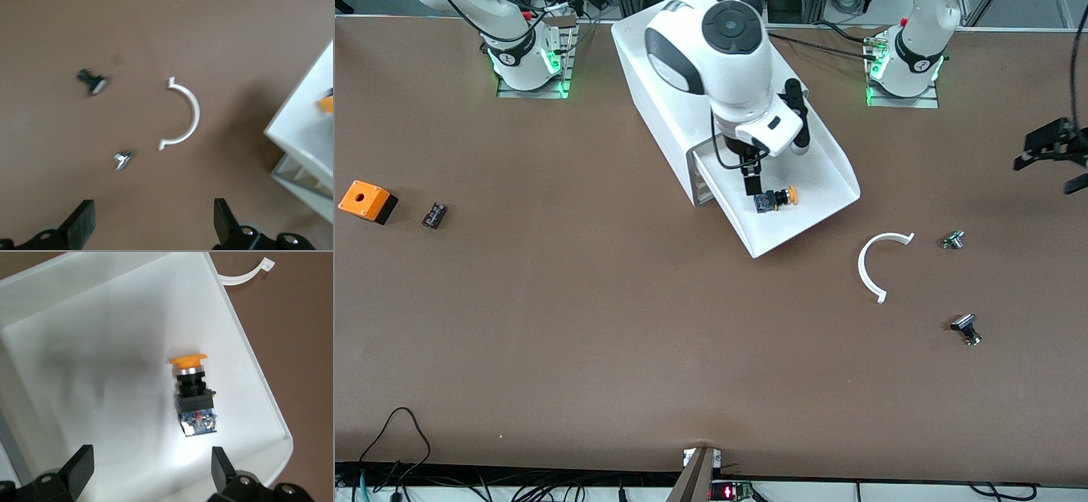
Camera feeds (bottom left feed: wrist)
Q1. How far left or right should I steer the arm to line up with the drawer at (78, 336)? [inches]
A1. Around 3.4 inches to the left.

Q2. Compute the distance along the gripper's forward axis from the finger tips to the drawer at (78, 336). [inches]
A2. Estimated 2.8 inches.

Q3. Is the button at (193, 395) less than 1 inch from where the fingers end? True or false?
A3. false

